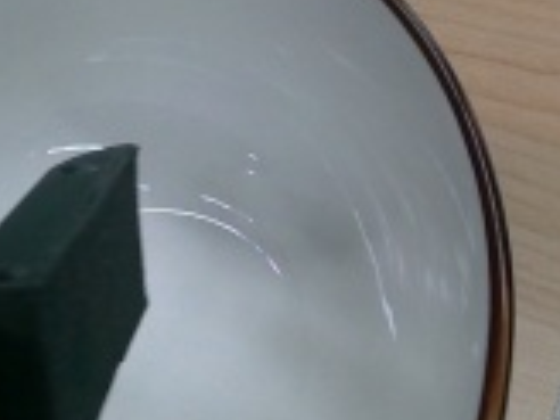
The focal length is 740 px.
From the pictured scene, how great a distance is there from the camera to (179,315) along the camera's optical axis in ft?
0.653

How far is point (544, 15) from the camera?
243 millimetres

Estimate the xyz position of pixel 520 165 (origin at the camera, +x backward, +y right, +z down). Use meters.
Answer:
(-0.215, 0.071, -0.013)

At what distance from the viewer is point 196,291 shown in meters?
0.201

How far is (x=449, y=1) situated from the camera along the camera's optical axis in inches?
9.99

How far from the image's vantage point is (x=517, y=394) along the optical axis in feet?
0.598

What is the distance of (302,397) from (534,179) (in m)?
0.092

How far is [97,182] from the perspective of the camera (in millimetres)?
88

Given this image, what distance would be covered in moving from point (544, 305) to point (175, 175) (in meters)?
0.103

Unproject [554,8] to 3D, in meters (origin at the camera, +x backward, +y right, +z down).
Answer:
(-0.244, 0.093, -0.068)

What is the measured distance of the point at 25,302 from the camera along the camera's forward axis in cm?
6.8

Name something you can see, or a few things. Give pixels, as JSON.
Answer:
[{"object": "bowl", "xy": [240, 148]}]

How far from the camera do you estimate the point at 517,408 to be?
181 mm
